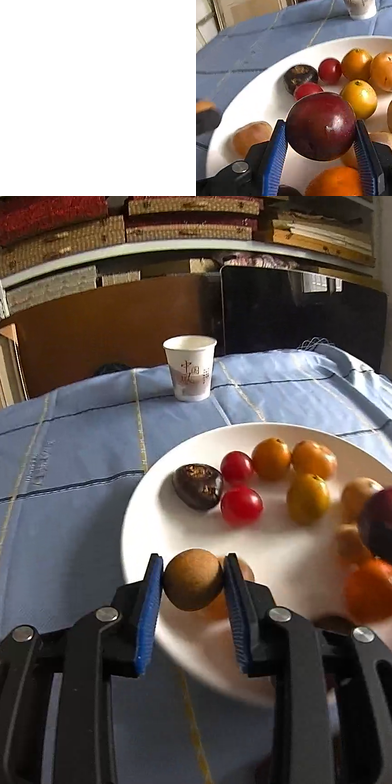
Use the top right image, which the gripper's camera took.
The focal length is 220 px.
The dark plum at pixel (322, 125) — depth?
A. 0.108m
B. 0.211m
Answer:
A
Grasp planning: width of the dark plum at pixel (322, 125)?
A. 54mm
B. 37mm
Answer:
B
